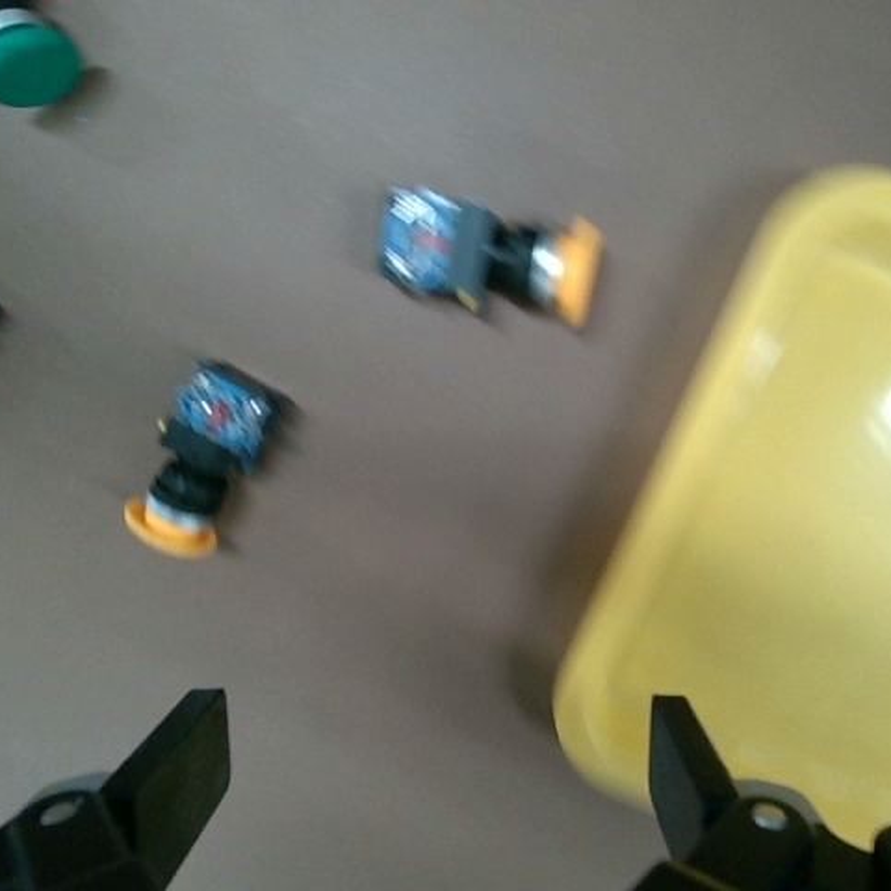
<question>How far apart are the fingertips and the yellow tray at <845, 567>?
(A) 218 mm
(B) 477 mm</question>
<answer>A</answer>
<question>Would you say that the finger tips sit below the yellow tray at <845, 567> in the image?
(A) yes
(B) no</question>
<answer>A</answer>
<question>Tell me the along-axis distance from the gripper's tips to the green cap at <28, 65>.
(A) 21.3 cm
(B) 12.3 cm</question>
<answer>B</answer>
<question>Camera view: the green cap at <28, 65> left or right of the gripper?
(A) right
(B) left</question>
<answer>B</answer>
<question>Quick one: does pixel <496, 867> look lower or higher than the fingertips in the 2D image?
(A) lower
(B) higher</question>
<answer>A</answer>
